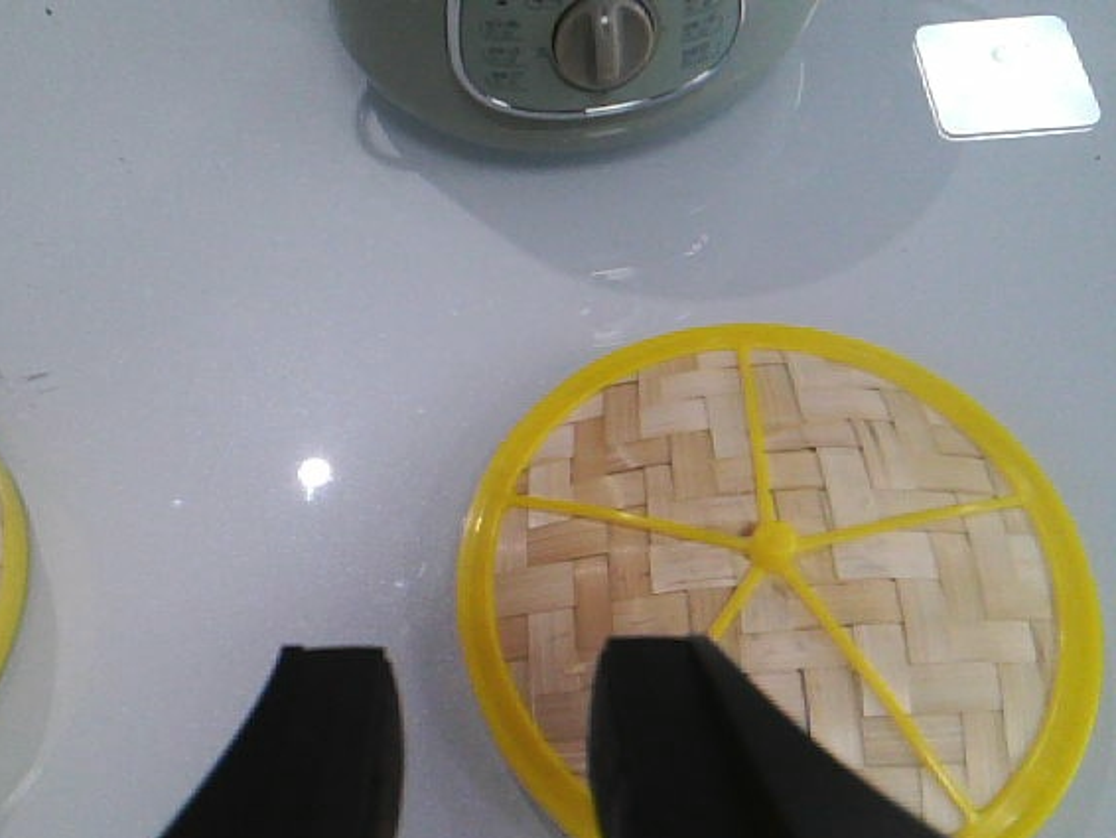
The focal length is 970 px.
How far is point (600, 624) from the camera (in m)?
0.333
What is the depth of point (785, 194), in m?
0.457
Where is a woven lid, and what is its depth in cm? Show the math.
Location: (785, 493)
Edges: (464, 583), (1092, 595)
Size in the image = √((1092 − 464)² + (595 − 583)²) = 628 px
True size ≈ 21.6 cm
Depth = focal length × true size ÷ size in the image = 970 × 21.6 ÷ 628 = 33.4 cm
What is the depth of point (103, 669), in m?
0.376
